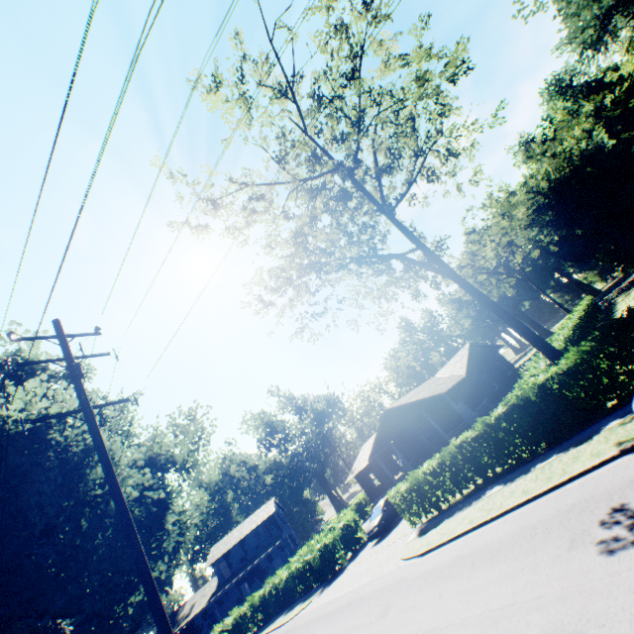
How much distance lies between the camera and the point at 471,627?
7.12 metres

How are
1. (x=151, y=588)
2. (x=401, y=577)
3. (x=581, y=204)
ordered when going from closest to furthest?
(x=151, y=588), (x=401, y=577), (x=581, y=204)

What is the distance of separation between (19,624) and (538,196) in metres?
60.6

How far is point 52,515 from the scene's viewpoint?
13828mm

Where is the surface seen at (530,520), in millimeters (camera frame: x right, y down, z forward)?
(6214, 5925, 9227)

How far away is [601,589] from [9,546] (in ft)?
62.8

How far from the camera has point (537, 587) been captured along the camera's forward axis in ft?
21.8

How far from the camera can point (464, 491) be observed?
16.9m

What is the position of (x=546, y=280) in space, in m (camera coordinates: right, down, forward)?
(53.85, -8.49, 74.44)

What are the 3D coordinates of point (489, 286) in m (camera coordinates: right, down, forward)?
(36.09, -6.31, 66.19)

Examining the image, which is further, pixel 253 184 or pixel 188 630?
pixel 188 630

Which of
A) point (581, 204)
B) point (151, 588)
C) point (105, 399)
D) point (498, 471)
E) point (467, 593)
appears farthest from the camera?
point (581, 204)

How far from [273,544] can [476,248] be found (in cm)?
6025

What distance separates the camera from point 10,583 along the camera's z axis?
13.7 meters

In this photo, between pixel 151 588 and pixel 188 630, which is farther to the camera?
pixel 188 630

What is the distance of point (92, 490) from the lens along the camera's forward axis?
1697 cm

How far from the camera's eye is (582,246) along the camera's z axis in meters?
46.8

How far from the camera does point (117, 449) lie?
17328mm

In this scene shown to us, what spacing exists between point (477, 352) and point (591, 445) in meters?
24.3

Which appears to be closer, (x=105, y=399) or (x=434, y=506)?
(x=434, y=506)

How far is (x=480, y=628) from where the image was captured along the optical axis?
22.5 feet

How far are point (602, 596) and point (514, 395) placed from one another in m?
9.07

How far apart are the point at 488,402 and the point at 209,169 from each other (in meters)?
27.3
